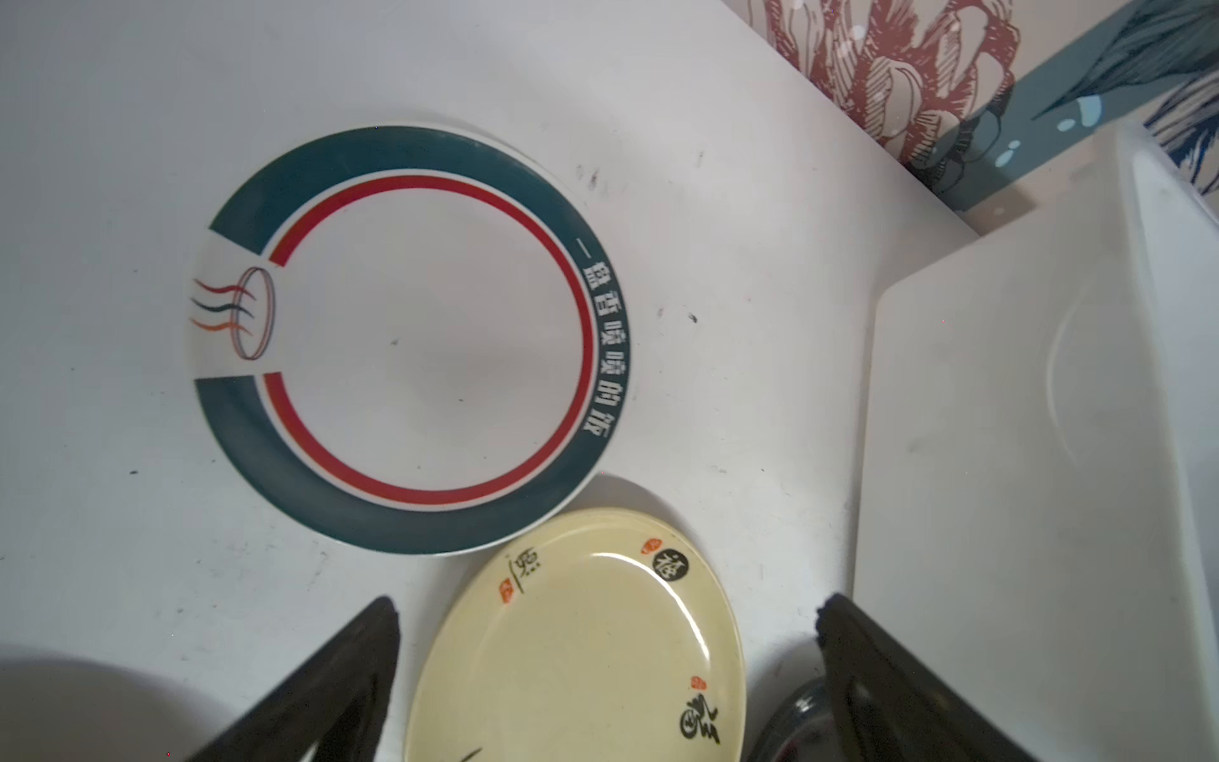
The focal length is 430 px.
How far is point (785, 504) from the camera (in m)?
0.263
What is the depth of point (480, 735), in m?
0.175
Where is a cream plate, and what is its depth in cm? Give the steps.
Pixel: (586, 660)
Edges: (437, 635), (738, 635)
Size in pixels = 738 − 437 = 301 px
Real size ≈ 14.1 cm
Depth = focal length × real size / size in pixels = 430 × 14.1 / 301 = 20.1 cm
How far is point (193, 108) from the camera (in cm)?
18.0
